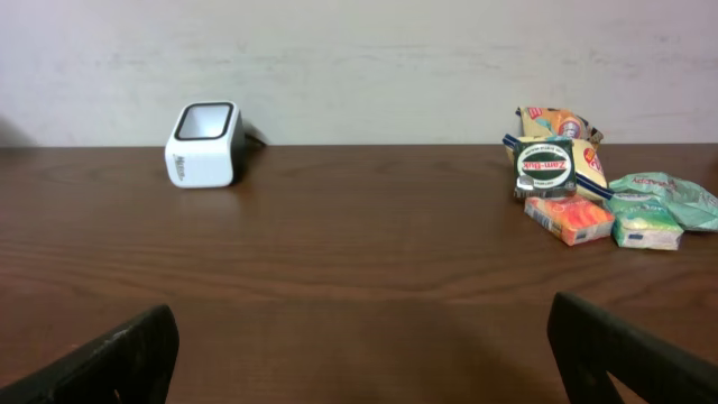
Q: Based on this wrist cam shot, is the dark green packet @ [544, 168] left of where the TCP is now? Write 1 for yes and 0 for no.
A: 0
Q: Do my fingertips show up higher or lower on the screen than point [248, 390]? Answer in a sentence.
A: In the image, the fingertips appear higher than point [248, 390].
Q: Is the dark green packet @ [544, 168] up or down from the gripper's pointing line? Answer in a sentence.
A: For pointing at the dark green packet @ [544, 168], the required vertical shift in the gripper's own frame is down.
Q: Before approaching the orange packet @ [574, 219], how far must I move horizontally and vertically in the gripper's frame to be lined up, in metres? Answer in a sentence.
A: The alignment correction needed for the orange packet @ [574, 219] in the gripper's own frame is 0.226 metres right and 0.102 metres down.
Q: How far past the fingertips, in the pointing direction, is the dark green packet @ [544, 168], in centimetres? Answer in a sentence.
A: The along-axis distance from the fingertips to the dark green packet @ [544, 168] works out to 32.1 centimetres.
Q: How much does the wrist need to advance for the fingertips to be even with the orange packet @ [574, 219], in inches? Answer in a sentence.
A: The approach-axis offset between the TCP and the orange packet @ [574, 219] is 10.4 inches.
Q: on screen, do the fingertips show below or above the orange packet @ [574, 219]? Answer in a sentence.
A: The fingertips appear below the orange packet @ [574, 219] in the camera image.
